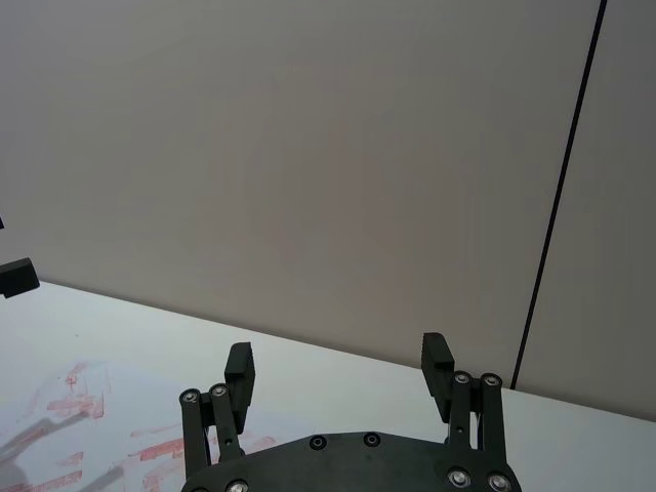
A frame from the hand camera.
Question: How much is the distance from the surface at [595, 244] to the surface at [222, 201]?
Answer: 40.9 cm

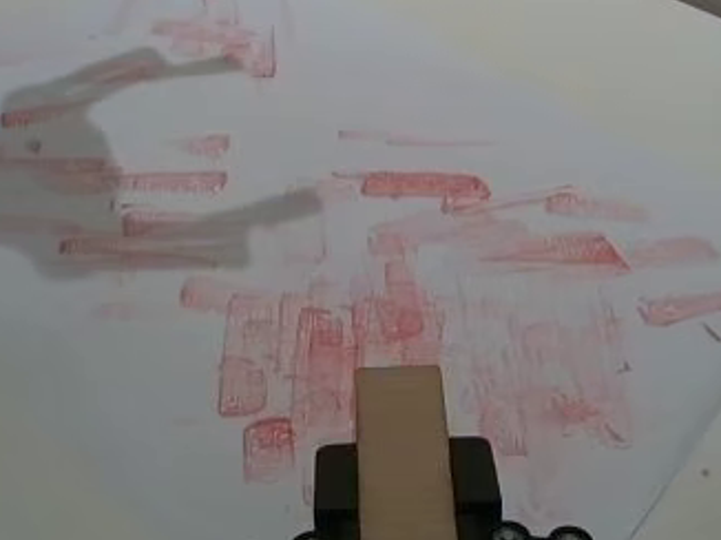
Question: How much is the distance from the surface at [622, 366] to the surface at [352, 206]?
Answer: 9.3 cm

